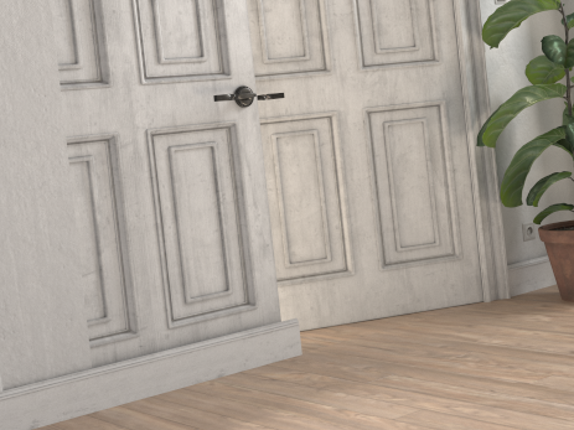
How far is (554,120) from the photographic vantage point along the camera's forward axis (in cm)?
507

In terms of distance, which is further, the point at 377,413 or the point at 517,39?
the point at 517,39

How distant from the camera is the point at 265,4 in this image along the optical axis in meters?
4.54

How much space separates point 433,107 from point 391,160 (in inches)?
11.9

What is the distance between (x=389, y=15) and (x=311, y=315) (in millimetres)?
1318

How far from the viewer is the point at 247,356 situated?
4.03 meters

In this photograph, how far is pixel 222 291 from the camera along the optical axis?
13.3 feet

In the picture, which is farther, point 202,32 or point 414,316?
point 414,316

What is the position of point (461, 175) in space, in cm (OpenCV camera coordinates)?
(76, -17, 475)

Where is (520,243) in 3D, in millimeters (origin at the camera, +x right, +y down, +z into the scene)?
(1054, 130, 4930)

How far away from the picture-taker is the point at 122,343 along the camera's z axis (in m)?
3.79

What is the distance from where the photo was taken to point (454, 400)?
327cm

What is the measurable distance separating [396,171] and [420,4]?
2.40 feet

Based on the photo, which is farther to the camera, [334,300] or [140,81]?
[334,300]

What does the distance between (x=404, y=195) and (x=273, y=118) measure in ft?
2.19

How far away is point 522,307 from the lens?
4.57 m

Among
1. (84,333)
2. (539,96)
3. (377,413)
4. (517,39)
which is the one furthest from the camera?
(517,39)

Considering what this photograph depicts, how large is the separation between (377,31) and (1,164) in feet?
5.94

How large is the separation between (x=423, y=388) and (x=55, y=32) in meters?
1.66

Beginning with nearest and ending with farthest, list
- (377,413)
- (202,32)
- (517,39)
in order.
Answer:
(377,413)
(202,32)
(517,39)

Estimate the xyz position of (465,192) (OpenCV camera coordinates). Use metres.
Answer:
(0.78, -0.10, 4.76)

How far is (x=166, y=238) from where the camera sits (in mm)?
3911

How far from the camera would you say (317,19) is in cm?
458
